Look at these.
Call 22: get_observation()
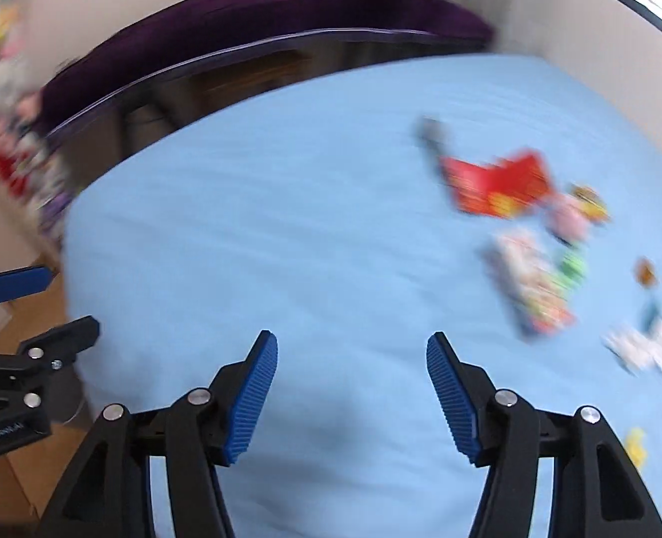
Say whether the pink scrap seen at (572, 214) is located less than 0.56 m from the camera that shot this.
Yes.
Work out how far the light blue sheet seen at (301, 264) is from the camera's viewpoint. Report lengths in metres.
0.312 m.
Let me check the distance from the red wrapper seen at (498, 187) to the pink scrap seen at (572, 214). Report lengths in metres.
0.116 m.
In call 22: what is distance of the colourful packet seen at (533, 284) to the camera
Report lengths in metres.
0.260 m.
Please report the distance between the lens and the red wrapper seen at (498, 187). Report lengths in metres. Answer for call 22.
0.376 m.
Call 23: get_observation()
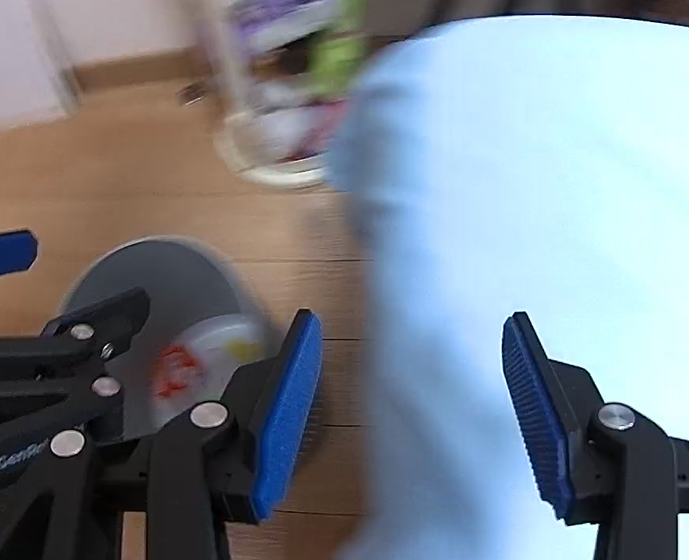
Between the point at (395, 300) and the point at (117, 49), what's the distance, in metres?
0.972 m.
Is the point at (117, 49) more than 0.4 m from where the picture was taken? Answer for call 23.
Yes.
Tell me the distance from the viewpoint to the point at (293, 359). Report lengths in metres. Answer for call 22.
0.264 m.
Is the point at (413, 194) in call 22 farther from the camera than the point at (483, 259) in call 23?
Yes.
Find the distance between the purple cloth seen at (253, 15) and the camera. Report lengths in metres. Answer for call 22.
0.499 m.
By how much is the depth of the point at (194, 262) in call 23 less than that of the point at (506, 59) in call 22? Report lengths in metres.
0.250 m.
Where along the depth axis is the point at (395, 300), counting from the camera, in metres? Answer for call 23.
0.208 m.
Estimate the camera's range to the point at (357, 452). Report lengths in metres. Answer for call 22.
0.223 m.
